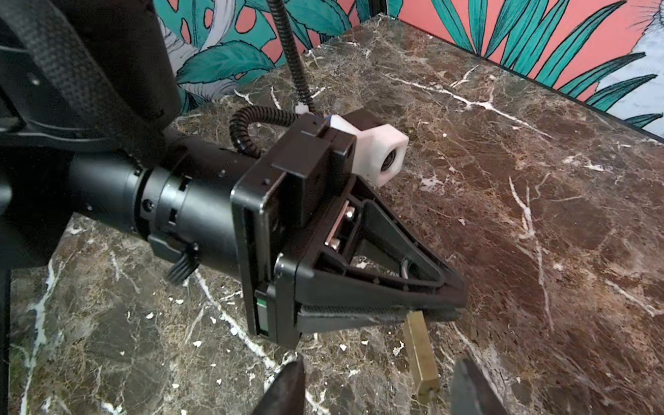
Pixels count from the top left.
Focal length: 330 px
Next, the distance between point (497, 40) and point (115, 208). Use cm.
57.6 cm.

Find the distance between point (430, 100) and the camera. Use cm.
48.6 cm.

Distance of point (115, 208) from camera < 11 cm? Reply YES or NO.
NO.

